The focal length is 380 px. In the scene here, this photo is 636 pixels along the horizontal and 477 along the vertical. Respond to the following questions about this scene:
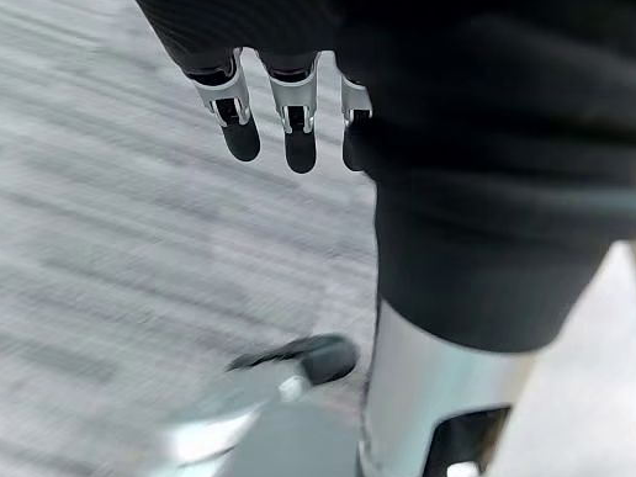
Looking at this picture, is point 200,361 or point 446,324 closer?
point 446,324

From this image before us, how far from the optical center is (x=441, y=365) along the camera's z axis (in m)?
0.065

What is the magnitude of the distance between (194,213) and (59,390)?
1.017 feet

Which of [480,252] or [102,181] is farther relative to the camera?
[102,181]

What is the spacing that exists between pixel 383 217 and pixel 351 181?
62.2cm

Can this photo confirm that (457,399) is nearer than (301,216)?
Yes

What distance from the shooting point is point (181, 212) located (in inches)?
24.71

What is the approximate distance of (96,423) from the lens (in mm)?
531

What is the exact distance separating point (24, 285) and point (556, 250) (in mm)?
693

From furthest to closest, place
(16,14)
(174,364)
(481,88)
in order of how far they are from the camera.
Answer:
(16,14) → (174,364) → (481,88)

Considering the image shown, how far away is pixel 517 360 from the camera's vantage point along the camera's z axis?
63mm

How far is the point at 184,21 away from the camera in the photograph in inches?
3.15

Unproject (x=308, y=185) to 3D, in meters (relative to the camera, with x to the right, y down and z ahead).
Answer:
(-0.016, -0.091, 0.665)

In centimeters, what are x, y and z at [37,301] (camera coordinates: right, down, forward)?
(-40.6, 9.1, 56.4)

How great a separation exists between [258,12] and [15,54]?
2.709 feet

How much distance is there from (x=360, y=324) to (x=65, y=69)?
660 millimetres

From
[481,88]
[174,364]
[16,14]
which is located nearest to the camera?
[481,88]

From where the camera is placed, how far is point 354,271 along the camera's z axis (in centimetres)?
63.4

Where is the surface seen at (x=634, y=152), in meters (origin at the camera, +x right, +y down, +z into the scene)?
(0.043, -0.012, 0.052)

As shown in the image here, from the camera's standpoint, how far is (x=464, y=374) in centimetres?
6.4

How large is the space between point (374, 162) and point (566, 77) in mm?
27

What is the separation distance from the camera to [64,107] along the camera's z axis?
2.144 ft

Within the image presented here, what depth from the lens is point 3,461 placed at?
50.3 centimetres
